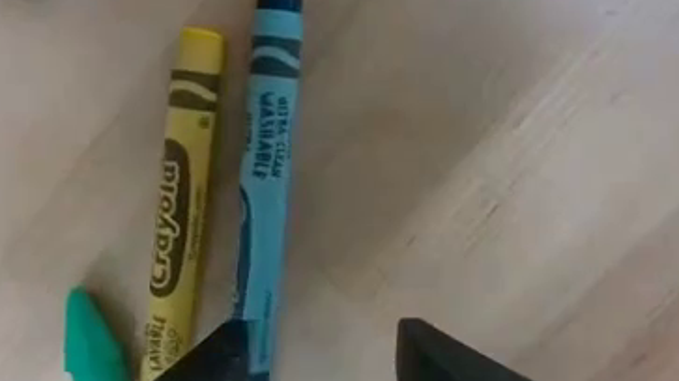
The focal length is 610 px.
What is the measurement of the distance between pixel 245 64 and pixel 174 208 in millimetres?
29

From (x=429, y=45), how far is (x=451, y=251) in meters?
0.037

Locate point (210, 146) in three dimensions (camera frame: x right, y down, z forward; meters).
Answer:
(-0.023, -0.008, 0.108)

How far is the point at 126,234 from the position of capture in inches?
4.46

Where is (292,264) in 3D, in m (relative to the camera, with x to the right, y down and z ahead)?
(-0.009, 0.014, 0.115)

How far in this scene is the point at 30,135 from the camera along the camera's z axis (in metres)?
0.110

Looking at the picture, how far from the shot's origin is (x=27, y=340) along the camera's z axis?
0.380 ft

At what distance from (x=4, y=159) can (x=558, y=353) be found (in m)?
0.113

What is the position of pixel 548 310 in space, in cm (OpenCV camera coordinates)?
(3.9, 2.3, 11.8)

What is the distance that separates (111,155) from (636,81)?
0.095m

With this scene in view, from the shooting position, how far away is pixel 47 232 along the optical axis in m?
0.113

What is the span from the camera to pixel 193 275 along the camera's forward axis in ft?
0.363

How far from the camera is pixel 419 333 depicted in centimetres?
9.8

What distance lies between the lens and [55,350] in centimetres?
11.6

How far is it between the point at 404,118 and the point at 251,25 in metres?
0.032

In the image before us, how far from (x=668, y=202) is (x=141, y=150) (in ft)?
0.316

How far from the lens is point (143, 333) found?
11.6 cm

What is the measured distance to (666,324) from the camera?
0.119m
